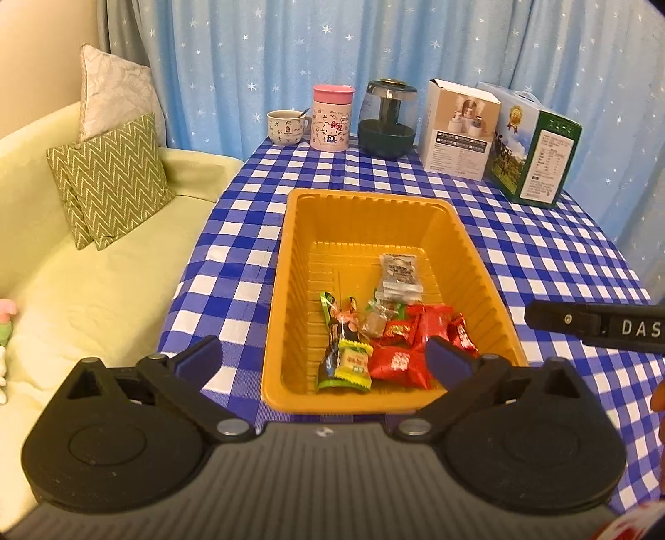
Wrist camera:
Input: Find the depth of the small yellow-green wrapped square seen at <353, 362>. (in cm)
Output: 24.5
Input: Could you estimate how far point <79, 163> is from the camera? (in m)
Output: 0.719
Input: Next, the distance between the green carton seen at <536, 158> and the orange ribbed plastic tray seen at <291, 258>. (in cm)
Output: 50.5
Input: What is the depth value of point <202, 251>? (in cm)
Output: 38.1
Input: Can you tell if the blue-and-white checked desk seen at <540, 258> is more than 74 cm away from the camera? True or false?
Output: false
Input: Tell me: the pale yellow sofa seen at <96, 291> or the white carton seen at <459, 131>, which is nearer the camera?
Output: white carton
